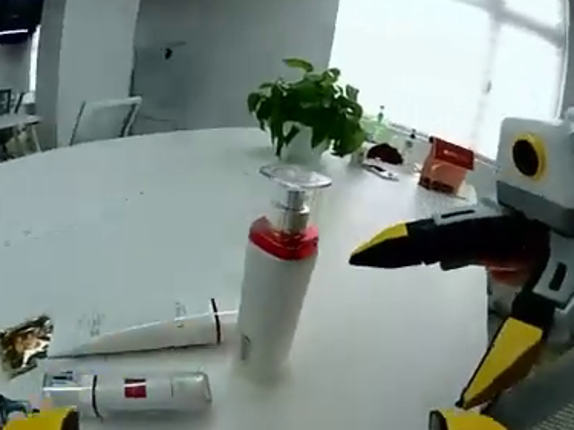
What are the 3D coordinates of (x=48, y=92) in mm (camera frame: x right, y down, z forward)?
(-1984, -1174, 2103)

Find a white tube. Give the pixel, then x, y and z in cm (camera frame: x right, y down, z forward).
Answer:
(149, 332), at (-11.5, 9.6, 24.0)

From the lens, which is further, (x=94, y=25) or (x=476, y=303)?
(x=94, y=25)

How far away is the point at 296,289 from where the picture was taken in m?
0.21

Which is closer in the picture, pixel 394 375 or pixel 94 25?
pixel 394 375

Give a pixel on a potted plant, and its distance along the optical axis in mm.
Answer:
(309,106), 906 mm

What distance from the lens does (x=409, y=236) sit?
0.732ft

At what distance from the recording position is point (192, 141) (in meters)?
1.10

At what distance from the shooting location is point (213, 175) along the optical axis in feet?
2.44

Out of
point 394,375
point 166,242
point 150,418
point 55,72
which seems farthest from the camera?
point 55,72

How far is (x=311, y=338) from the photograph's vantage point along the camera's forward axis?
303 millimetres

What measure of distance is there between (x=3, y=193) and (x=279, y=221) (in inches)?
25.69

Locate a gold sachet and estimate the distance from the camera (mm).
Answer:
(22, 343), 201 mm

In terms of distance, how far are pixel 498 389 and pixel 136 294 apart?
326 mm

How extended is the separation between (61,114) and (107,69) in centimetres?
58.6

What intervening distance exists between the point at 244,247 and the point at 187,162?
1.500ft

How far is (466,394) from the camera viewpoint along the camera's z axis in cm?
10.4

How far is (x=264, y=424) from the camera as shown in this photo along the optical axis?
0.664ft

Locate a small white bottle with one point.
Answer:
(130, 392)

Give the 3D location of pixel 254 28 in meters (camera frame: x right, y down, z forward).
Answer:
(-0.242, -1.715, 2.592)

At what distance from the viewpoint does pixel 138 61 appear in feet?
10.69
